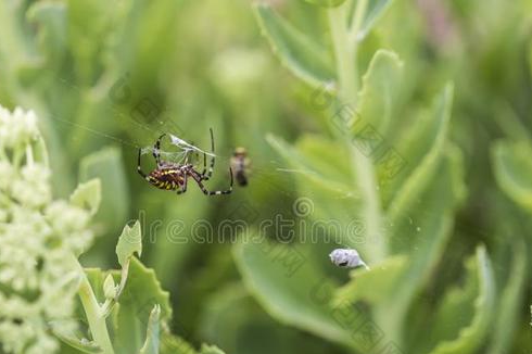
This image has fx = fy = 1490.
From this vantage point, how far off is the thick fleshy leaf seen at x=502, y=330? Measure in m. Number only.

0.469

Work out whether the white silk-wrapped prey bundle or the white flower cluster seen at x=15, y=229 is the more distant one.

white silk-wrapped prey bundle

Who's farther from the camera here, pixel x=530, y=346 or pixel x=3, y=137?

pixel x=530, y=346

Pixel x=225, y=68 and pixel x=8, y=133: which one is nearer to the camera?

pixel x=8, y=133

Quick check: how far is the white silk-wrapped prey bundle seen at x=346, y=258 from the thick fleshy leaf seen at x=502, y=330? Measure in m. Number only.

0.071

